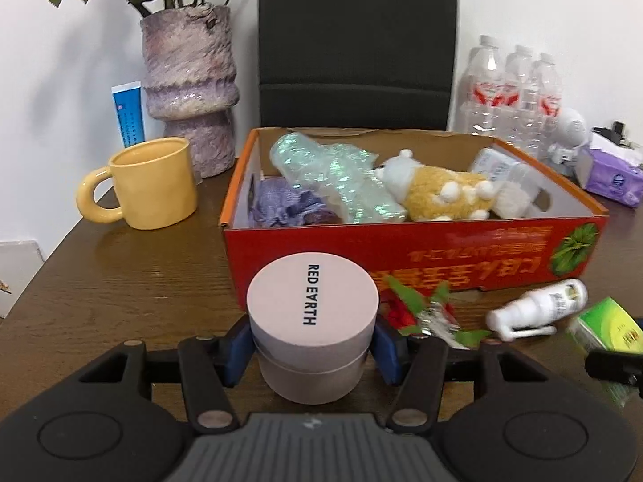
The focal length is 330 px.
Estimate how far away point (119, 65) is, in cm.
43.1
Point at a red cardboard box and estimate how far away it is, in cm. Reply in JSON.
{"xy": [405, 248], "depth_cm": 20.7}
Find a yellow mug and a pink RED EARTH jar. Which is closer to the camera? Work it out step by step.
Yellow mug: at (147, 184), depth ≈ 30.1 cm
Pink RED EARTH jar: at (311, 310), depth ≈ 12.5 cm
Comparison: 12.5 < 30.1
Closer: pink RED EARTH jar
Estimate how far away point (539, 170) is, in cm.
31.4
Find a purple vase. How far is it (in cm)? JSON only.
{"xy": [189, 92], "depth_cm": 36.3}
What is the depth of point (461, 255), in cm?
21.6
